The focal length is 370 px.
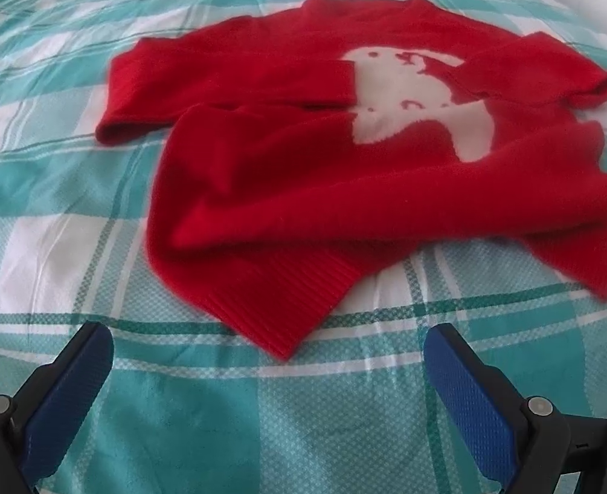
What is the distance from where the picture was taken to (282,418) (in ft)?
0.480

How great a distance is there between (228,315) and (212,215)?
0.058 meters

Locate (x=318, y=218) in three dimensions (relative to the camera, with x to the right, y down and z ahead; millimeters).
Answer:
(8, -14, 188)

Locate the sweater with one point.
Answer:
[368, 156]

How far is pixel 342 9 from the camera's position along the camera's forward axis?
38.2cm

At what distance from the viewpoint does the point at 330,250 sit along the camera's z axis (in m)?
0.190

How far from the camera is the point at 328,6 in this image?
379 mm

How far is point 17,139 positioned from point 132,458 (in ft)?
1.017

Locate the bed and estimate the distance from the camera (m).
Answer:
(211, 452), 0.134 m

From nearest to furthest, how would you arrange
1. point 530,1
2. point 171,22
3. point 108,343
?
point 108,343 → point 171,22 → point 530,1

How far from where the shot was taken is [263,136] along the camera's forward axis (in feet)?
0.711

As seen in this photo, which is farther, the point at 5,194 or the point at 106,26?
the point at 106,26

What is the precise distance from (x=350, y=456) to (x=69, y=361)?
112 mm

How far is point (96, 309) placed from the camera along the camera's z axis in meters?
0.174

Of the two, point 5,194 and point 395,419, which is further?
point 5,194

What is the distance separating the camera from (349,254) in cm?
18.8

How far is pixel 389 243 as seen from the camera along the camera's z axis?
195 mm

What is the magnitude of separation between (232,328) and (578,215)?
21.8cm

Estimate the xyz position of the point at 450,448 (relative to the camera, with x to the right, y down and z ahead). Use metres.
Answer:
(0.065, 0.087, 0.135)
